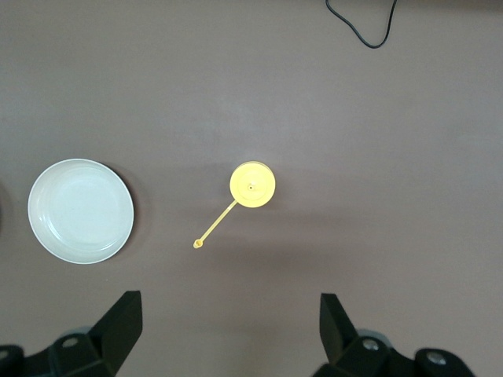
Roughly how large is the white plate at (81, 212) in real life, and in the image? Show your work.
True span: about 19.4 cm
Opposite edges: (28, 211), (133, 211)
Apparent span = 133 - 28 = 105 px
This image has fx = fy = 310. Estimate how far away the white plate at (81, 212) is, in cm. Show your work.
Distance from the camera = focal length * true span / apparent span = 310 * 19.4 / 105 = 57.3 cm
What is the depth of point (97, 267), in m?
0.594
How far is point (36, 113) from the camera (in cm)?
56.6
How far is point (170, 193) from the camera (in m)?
0.577
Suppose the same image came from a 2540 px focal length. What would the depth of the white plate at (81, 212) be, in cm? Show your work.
Distance from the camera = focal length * true span / apparent span = 2540 * 19.4 / 105 = 469.3 cm
